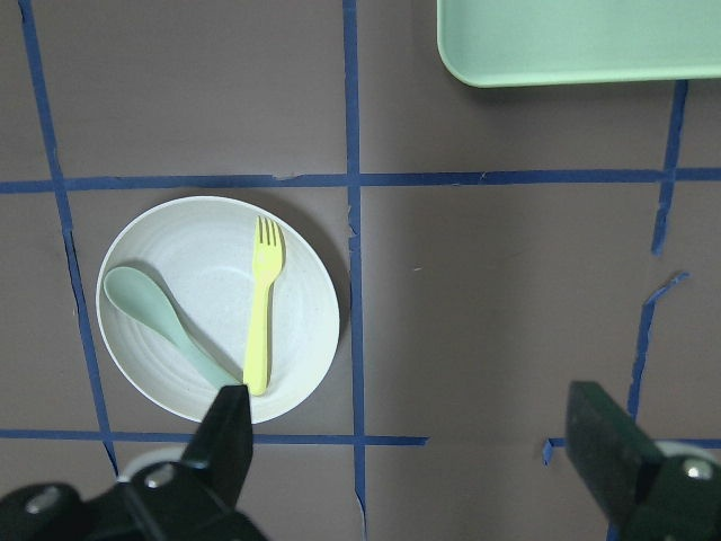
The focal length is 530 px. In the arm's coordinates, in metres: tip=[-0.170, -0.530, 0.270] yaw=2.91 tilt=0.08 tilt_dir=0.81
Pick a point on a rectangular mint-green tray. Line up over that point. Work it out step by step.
Rectangular mint-green tray: at (493, 42)
Spot straight below the gripper: (405, 224)
Error right in the picture ≈ 0.061 m
Error up in the picture ≈ 0.132 m
Picture right, in the arm's axes = (cos(yaw), sin(yaw)) = (cos(2.91), sin(2.91)) = (-0.973, 0.230)
Picture up, in the arm's axes = (-sin(yaw), cos(yaw)) = (-0.230, -0.973)
Move = error right × picture right + error up × picture up = 0.061 × (-0.973, 0.230) + 0.132 × (-0.230, -0.973) = (-0.090, -0.114) m
Target = tip + move = (-0.170, -0.530) + (-0.090, -0.114) = (-0.260, -0.644) m
Distance to move = √((-0.090)² + (-0.114)²) = 0.145 m
Lined up before the move (within 0.02 m)? 0.145 ≥ 0.02, so no
